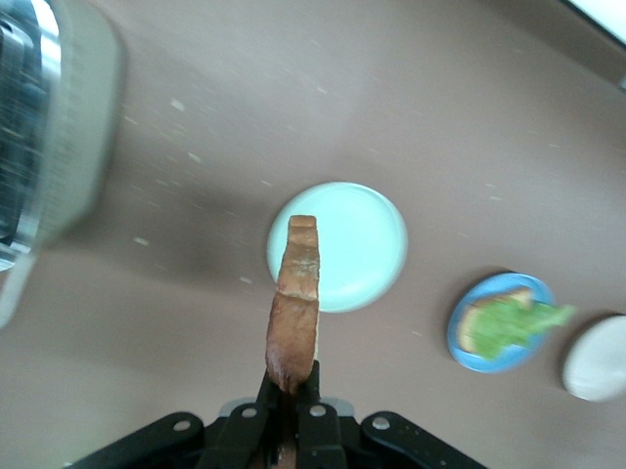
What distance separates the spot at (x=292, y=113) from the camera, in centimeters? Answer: roughly 49.5 centimeters
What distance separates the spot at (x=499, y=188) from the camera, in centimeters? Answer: roughly 58.9 centimeters
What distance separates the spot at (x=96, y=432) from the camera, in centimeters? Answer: roughly 59.3 centimeters
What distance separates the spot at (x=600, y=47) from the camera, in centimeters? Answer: roughly 54.5 centimeters
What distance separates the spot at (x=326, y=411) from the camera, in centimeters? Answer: roughly 11.7 centimeters
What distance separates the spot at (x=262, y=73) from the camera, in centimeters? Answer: roughly 47.2 centimeters
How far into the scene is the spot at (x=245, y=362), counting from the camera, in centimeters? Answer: roughly 60.3 centimeters
